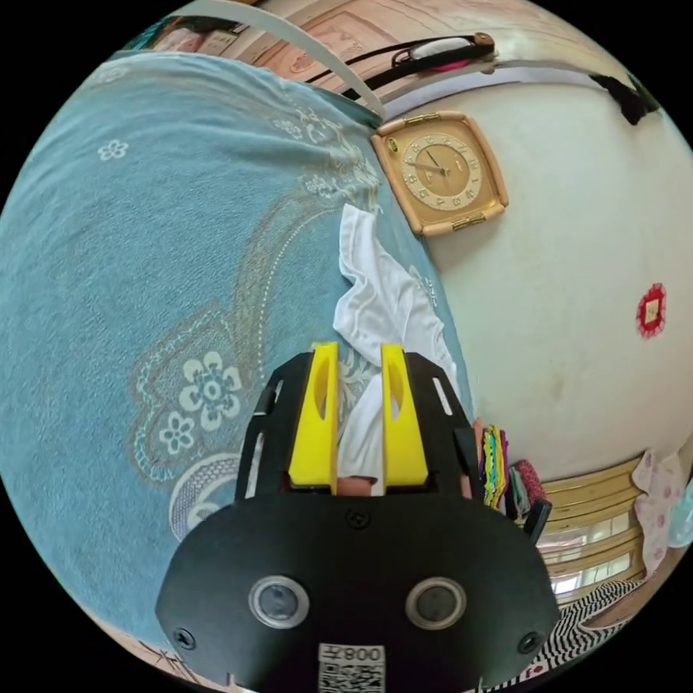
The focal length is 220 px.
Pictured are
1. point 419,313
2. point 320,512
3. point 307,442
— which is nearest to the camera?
point 320,512

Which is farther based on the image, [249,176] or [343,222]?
[343,222]

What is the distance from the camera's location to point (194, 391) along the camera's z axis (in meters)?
0.14

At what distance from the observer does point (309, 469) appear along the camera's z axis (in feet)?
0.21

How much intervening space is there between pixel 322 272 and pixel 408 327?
10.47 inches

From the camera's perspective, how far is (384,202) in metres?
0.56

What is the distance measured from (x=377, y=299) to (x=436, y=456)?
311 mm

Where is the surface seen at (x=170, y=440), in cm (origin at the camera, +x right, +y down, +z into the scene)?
(-12.6, 6.5, 11.7)

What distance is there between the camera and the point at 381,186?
0.56 metres

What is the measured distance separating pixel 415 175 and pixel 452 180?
0.442ft

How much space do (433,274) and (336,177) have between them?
61.7 cm

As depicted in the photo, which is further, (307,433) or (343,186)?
(343,186)

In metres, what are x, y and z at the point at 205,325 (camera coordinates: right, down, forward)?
(-0.113, -0.018, 0.155)

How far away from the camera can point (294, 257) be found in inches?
9.88

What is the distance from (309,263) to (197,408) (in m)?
0.21

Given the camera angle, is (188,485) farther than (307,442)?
Yes

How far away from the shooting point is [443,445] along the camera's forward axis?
0.07m

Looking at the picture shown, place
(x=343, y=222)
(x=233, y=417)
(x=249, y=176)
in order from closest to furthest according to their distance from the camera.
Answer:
(x=233, y=417) < (x=249, y=176) < (x=343, y=222)

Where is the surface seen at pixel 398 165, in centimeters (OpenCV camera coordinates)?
(17.6, -64.8, 61.2)

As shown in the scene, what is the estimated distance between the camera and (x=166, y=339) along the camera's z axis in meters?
0.13

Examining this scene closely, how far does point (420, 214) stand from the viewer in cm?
68.6

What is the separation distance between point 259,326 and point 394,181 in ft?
2.40

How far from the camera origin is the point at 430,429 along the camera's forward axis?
7.3cm
